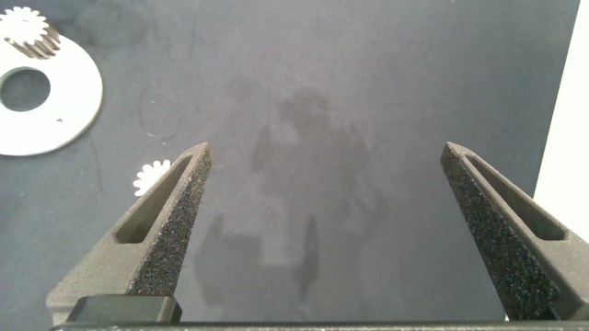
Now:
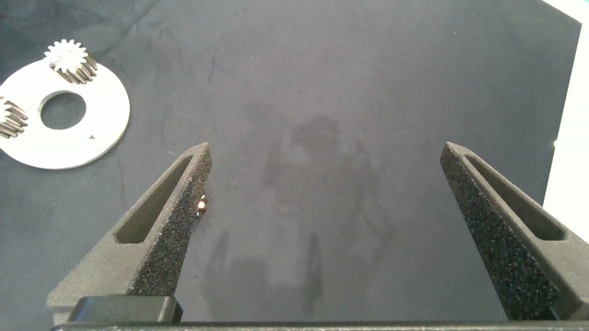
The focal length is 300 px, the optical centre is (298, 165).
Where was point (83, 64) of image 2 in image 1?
[43, 36]
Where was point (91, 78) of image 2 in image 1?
[54, 52]
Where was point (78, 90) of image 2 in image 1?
[40, 66]
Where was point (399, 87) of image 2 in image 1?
[394, 61]
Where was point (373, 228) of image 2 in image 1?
[367, 210]
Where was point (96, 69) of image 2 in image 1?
[59, 42]
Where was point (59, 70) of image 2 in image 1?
[15, 43]
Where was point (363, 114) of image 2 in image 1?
[357, 90]
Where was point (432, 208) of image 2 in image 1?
[427, 187]
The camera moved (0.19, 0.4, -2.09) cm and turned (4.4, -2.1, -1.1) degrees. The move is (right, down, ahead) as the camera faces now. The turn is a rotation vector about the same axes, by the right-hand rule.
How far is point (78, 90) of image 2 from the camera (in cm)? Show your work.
Same point in image 1: (40, 66)
Lens distortion: small
Corrected for the turn = (40, 66) rotated by (-4.4, 2.1, 1.1) degrees = (66, 89)
Parallax in x = 66 - 78 = -12 px
Pixels from centre = 66 - 298 = -232 px
Depth = (focal length * move right - pixels from centre * move ahead) / parallax = (300 * 0.19 - (-232) * (-2.09)) / (-12) = (57 - 484.88) / (-12) = -427.88 / (-12) = 35.7 cm
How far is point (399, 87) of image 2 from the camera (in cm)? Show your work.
Same point in image 1: (394, 61)
Lens distortion: small
Corrected for the turn = (394, 61) rotated by (-4.4, 2.1, 1.1) degrees = (406, 87)
Parallax in x = 406 - 399 = 7 px, too small to triangulate
Depth by eye ≈ 43.7 cm
